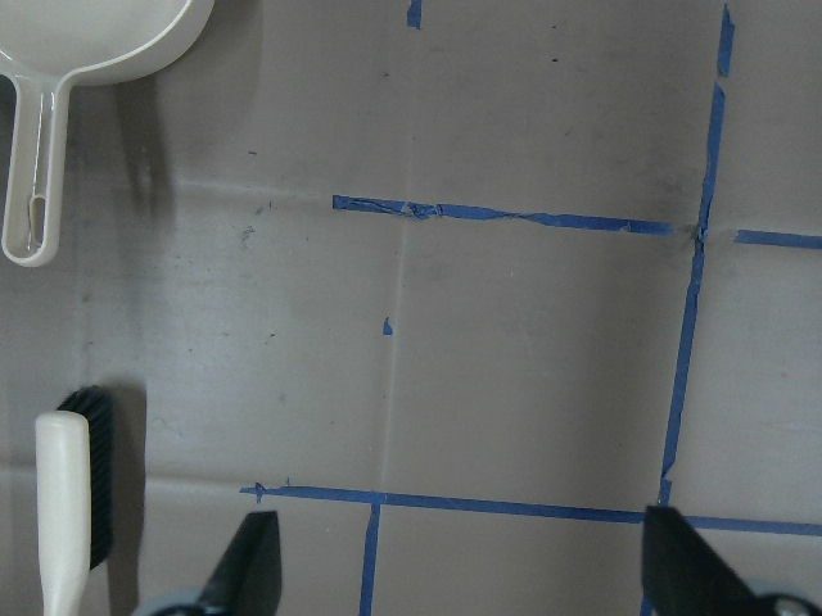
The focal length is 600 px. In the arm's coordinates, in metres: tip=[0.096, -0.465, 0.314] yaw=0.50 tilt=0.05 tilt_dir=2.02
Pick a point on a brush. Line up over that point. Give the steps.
Brush: at (75, 433)
Going straight down, the gripper lands at: (429, 354)
Gap right in the image ≈ -0.260 m
Gap up in the image ≈ -0.045 m
Image right, in the arm's axes = (cos(yaw), sin(yaw)) = (cos(0.50), sin(0.50)) = (0.878, 0.479)
Image up, in the arm's axes = (-sin(yaw), cos(yaw)) = (-0.479, 0.878)
Move = gap right × image right + gap up × image up = -0.260 × (0.878, 0.479) + (-0.045) × (-0.479, 0.878) = (-0.207, -0.164) m
New position = tip + move = (0.096, -0.465) + (-0.207, -0.164) = (-0.111, -0.629) m
Length of the move = √((-0.207)² + (-0.164)²) = 0.264 m
Lined up before the move (within 0.02 m)? 0.264 ≥ 0.02, so no
